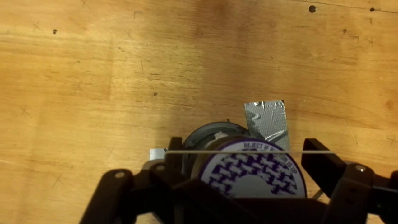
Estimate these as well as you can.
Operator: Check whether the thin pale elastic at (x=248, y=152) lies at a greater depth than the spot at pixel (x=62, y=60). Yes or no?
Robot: No.
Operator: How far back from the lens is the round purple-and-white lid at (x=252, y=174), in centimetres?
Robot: 13.3 cm.
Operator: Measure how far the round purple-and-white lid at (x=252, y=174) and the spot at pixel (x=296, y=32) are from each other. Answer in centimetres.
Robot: 22.5 cm.
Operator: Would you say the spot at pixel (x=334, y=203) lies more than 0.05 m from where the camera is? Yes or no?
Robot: Yes.
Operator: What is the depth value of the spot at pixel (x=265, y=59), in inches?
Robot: 11.1 in.
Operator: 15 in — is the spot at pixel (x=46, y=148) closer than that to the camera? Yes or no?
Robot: Yes.
